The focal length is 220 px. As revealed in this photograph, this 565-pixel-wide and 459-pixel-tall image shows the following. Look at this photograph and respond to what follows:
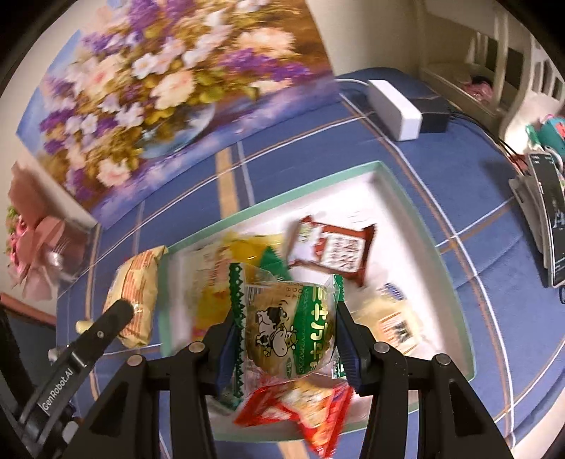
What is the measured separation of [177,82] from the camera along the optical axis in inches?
8.91

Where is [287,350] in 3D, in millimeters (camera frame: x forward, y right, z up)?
(91, 1, -46)

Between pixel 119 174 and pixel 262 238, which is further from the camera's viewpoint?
pixel 119 174

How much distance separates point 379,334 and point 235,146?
1.134 feet

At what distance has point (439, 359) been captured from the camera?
0.198ft

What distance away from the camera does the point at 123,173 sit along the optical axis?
31.7 centimetres

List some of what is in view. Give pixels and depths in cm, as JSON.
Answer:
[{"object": "tray", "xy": [396, 198], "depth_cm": 20.0}, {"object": "white power strip", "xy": [394, 108], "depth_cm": 21.1}, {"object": "green cow-print biscuit packet", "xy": [288, 325], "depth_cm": 9.3}]

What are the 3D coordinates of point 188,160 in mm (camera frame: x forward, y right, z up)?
(342, -178, 160)

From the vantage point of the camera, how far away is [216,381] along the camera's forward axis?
0.063m

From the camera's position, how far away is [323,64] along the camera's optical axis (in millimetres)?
247

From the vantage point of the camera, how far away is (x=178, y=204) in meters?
0.327

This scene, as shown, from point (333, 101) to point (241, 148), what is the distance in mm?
179

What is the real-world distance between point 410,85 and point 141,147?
52.1cm

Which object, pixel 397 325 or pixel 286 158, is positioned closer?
pixel 397 325

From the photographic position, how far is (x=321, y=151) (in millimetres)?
270

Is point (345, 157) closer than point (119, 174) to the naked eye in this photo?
Yes

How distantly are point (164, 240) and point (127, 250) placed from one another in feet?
0.393

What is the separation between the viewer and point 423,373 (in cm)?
6.0
